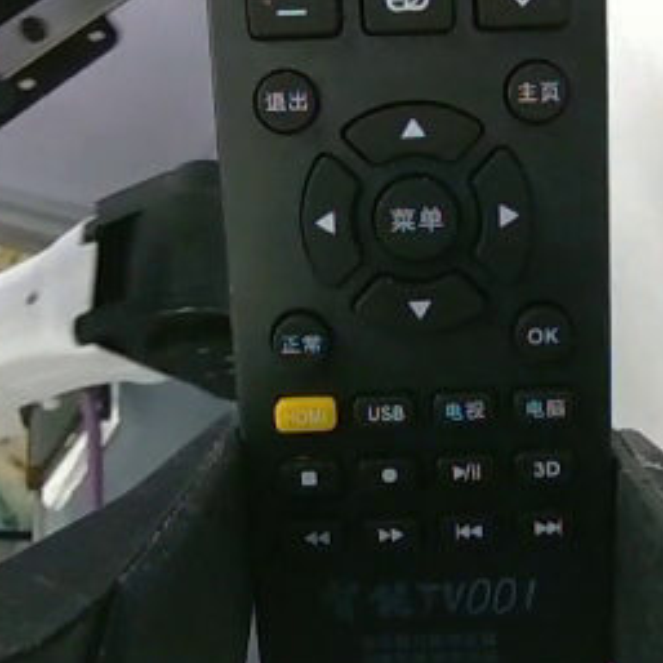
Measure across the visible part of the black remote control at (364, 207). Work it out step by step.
Real size ≈ 4.6 cm
Opposite edges: (228, 210), (607, 204)
Apparent size = √((607 − 228)² + (210 − 204)²) = 379 px
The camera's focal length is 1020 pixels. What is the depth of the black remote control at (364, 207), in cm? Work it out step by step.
Depth = focal length × real size / apparent size = 1020 × 4.6 / 379 = 12.4 cm
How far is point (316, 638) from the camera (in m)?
0.130
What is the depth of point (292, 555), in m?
0.128
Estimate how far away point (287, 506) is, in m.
0.128
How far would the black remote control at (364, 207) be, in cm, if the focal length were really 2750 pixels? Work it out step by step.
Depth = focal length × real size / apparent size = 2750 × 4.6 / 379 = 33.4 cm
